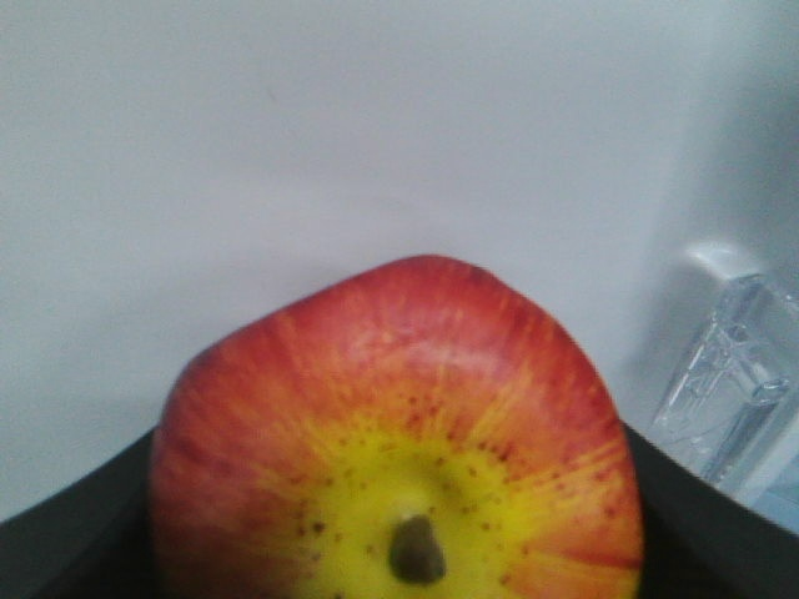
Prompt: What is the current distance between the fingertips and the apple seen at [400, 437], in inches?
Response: The apple seen at [400, 437] is 1.7 in away.

